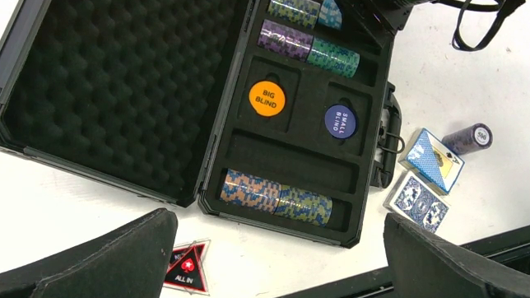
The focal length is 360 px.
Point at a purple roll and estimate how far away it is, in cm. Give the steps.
Pixel: (285, 41)
Endpoints: (260, 32), (310, 49)
Apparent span = √((310 − 260)² + (49 − 32)²) = 53 px
True span ≈ 6.8 cm
Distance from the camera = focal length × true span / apparent span = 360 × 6.8 / 53 = 46.2 cm
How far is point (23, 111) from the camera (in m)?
0.26
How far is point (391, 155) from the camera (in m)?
0.53
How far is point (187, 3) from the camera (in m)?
0.40
